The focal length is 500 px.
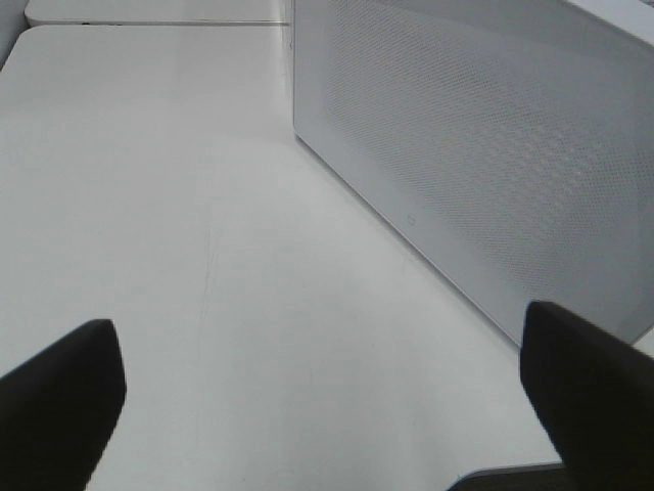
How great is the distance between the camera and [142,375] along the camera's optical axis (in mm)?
371

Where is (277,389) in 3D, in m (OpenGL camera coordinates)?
(-0.035, -0.121, -0.369)

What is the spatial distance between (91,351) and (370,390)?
0.962 ft

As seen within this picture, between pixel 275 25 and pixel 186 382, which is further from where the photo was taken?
pixel 275 25

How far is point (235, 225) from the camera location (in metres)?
0.464

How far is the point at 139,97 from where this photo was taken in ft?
1.896

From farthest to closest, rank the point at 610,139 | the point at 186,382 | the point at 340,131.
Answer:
1. the point at 340,131
2. the point at 186,382
3. the point at 610,139

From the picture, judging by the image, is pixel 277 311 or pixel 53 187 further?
pixel 53 187

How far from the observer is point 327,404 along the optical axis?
36.3cm

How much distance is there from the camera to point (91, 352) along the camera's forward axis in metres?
0.106

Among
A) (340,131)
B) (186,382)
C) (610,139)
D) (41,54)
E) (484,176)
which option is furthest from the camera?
(41,54)

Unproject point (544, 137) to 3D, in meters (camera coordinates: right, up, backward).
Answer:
(0.123, 0.048, -0.286)

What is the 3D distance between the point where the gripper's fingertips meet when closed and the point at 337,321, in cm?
28.9

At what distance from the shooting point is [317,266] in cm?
43.9

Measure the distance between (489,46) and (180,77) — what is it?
419 millimetres

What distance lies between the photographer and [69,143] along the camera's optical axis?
1.722ft

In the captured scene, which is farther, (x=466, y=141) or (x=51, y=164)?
(x=51, y=164)

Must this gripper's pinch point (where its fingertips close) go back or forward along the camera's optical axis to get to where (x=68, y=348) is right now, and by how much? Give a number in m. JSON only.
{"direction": "back", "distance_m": 0.020}

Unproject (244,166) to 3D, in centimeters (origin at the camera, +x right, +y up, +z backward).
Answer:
(-8.2, 5.8, -51.5)

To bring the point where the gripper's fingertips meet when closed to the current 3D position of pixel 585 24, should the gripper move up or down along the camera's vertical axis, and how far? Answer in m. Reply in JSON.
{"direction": "up", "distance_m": 0.125}

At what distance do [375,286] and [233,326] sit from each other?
4.80 inches

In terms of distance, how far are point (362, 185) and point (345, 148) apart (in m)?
0.038

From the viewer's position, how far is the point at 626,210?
0.264 metres

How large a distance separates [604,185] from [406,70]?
15.3cm

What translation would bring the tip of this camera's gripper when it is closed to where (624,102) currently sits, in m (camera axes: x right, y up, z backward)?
(0.142, 0.089, -0.120)

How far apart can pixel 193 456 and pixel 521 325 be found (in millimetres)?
249

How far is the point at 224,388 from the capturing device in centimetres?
36.8
